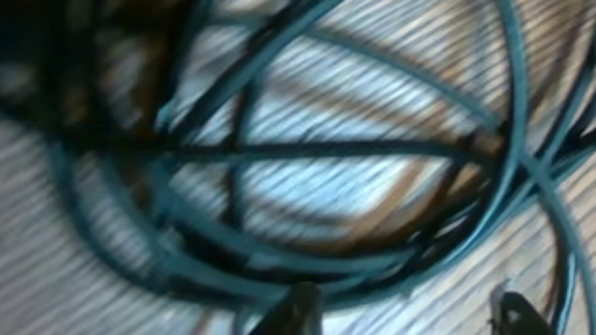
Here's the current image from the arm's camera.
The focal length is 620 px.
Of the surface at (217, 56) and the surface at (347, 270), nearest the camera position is the surface at (217, 56).
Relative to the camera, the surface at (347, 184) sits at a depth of 0.154 metres.
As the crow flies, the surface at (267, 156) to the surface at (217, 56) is 0.025 metres.
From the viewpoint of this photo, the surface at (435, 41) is 0.141 metres away.
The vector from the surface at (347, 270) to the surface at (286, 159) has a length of 0.036 metres.
